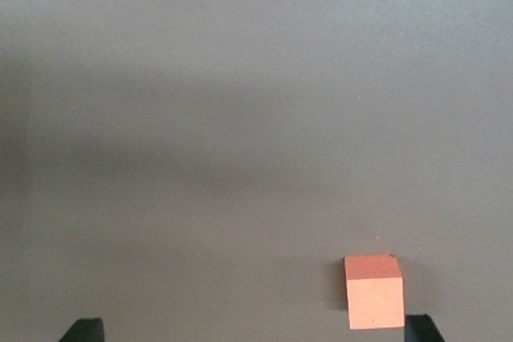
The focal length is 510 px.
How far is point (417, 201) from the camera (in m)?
0.583
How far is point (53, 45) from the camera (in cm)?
56.7
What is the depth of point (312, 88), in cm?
56.2
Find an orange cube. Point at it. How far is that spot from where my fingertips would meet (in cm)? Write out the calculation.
Where the fingertips would meet: pixel (256, 322), depth: about 16.4 cm
Orange cube: pixel (372, 276), depth: about 55.3 cm
Ahead = object depth - fingertip depth = 55.3 - 16.4 = 38.9 cm
Right of the fingertips: about 10.1 cm
Down from the fingertips: about 9.2 cm
Total distance = sqrt(ahead^2 + right^2 + down^2) = sqrt(38.9^2 + 10.1^2 + 9.2^2) = 41.2 cm
